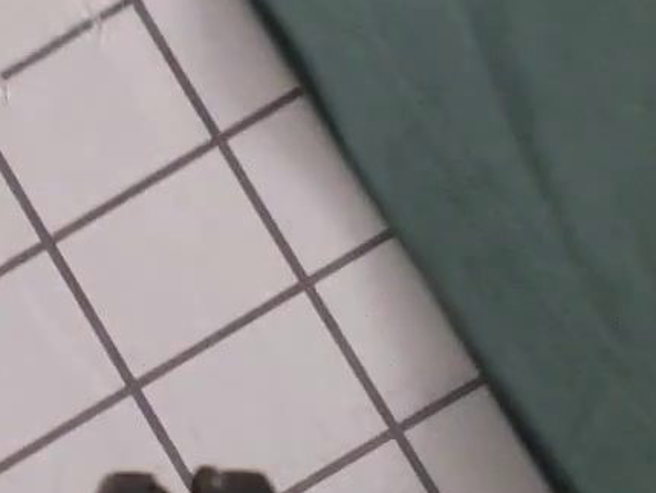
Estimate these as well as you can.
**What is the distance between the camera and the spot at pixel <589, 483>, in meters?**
0.326 meters

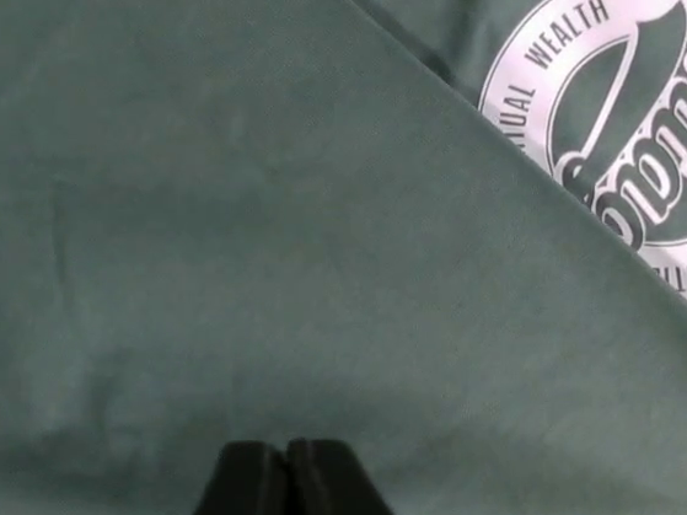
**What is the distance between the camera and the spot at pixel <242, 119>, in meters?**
0.268 meters

